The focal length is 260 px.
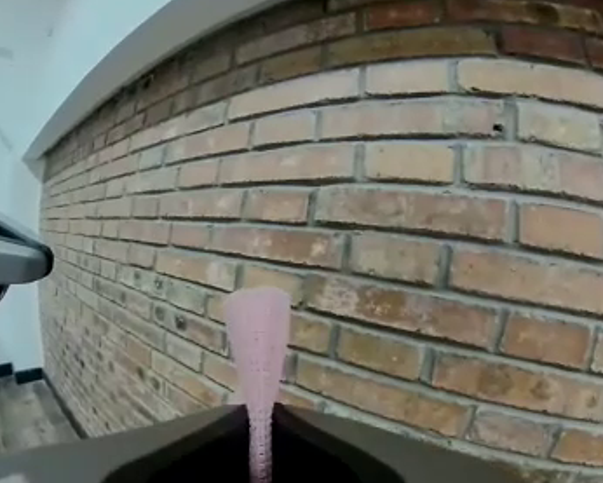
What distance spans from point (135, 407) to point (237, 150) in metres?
0.709

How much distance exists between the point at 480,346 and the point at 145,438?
0.326m

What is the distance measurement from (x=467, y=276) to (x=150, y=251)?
0.581 metres

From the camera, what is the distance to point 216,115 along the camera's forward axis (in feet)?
1.519

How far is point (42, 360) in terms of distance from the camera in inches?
44.10

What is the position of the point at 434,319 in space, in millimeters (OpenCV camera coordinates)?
(156, 86, 284)

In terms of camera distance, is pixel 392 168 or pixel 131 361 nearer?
pixel 392 168

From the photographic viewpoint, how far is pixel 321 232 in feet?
1.167

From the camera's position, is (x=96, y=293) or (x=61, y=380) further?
(x=61, y=380)

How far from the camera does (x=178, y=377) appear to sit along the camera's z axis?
46.7 cm

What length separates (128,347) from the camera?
567mm

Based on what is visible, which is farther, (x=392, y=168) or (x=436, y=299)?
(x=392, y=168)

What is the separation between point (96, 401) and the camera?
0.683 metres

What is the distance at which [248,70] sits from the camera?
1.433 feet

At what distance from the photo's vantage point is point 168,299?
1.615 feet

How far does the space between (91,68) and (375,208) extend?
0.743 metres

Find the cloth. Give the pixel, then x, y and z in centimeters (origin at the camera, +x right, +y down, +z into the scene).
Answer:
(258, 346), at (-1.7, 4.2, 10.0)

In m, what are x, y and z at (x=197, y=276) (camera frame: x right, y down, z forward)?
(-0.190, 0.062, 0.455)
